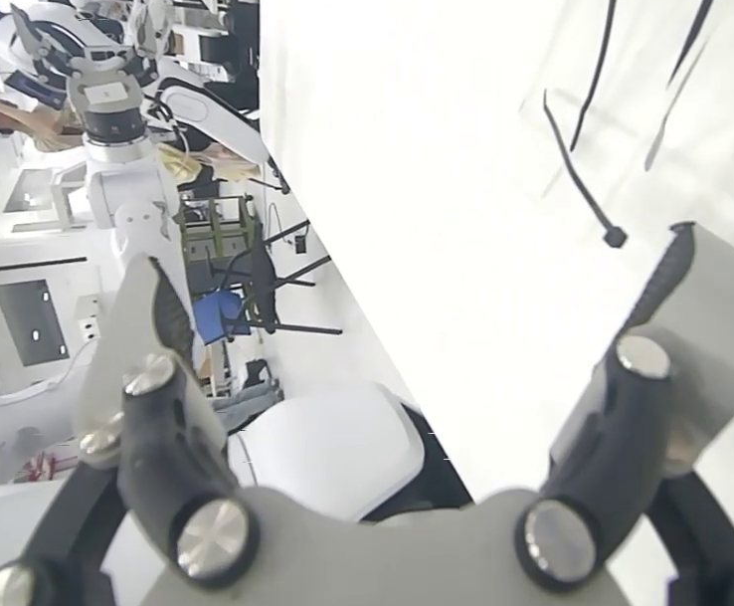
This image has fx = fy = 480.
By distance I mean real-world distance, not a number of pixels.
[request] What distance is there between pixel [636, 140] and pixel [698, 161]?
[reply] 2.3 cm.
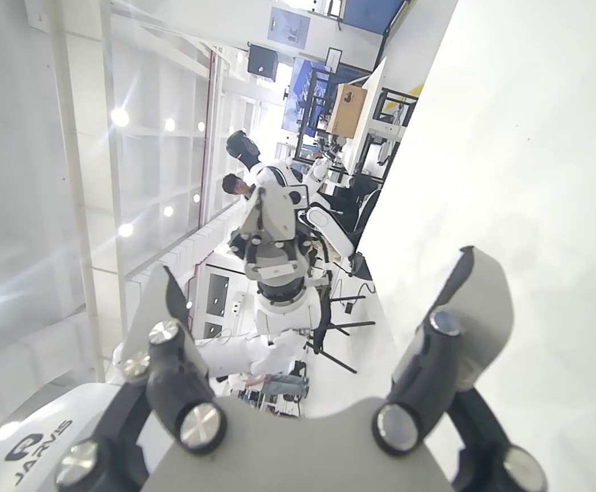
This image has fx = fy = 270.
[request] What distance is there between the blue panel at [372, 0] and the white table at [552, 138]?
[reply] 501.8 cm.
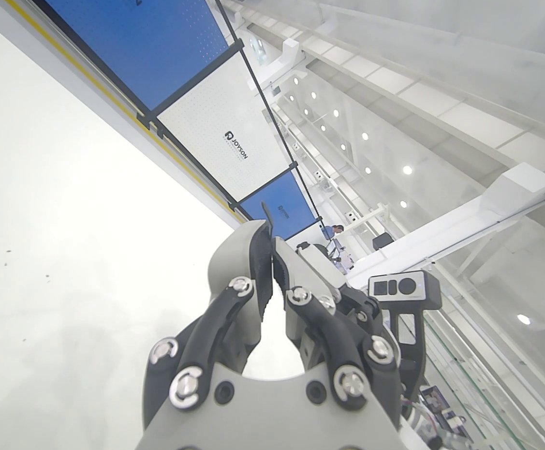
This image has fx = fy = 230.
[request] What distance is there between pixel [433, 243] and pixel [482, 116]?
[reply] 172.2 cm.
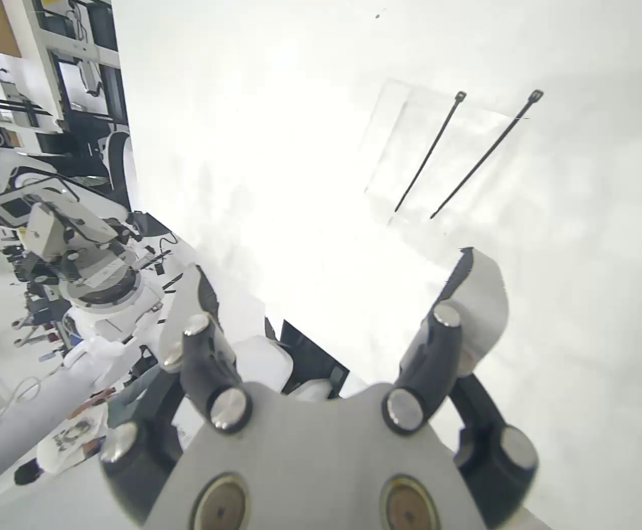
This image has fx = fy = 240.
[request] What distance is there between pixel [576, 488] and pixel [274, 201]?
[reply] 40.2 cm.
